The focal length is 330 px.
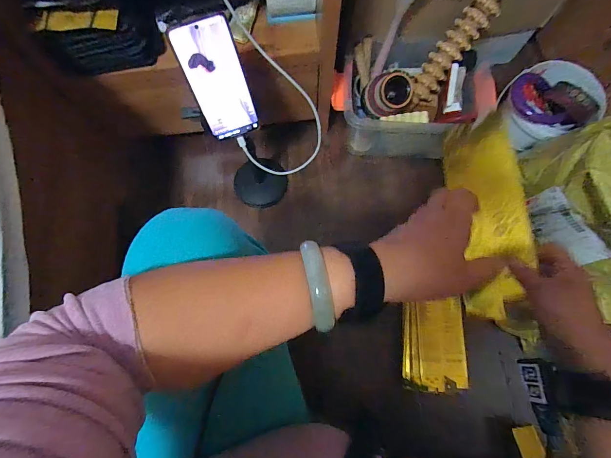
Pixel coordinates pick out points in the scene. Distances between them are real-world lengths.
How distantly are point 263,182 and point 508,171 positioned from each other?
45.9 cm

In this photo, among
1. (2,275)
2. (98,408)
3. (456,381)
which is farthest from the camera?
(456,381)

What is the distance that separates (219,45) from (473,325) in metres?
0.627

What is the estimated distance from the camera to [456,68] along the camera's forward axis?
1.998 feet

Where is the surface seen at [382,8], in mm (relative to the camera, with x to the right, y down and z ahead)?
(136, -390, 599)

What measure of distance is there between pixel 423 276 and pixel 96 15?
0.543 meters

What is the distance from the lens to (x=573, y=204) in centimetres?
48.1

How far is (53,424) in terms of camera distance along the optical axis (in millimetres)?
142

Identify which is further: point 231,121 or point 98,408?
point 231,121

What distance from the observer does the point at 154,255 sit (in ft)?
0.958

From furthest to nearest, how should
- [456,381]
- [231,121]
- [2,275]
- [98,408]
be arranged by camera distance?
1. [456,381]
2. [231,121]
3. [2,275]
4. [98,408]

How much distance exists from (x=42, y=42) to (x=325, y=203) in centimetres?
54.6

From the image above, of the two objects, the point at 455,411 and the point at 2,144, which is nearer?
the point at 2,144

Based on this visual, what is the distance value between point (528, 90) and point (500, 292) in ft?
1.520

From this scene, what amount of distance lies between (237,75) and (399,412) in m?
0.656

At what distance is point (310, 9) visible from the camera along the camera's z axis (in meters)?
0.526

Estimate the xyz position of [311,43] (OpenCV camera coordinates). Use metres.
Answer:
(0.009, -0.310, 0.563)

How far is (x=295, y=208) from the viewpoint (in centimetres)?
73.9

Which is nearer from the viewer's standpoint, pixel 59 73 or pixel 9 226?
pixel 9 226

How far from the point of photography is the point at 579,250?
0.501 meters

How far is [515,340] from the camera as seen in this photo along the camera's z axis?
570 mm

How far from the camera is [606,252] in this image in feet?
1.574

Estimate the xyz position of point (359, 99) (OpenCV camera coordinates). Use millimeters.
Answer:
(113, -268, 698)
